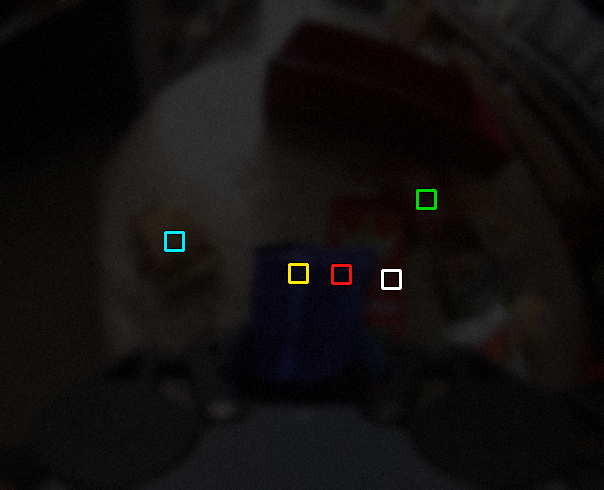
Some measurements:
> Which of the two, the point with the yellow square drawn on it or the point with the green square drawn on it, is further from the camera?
the point with the green square drawn on it
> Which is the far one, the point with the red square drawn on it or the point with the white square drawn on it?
the point with the white square drawn on it
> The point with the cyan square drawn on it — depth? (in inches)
7.0 inches
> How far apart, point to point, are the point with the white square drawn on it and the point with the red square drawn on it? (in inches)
2.0 inches
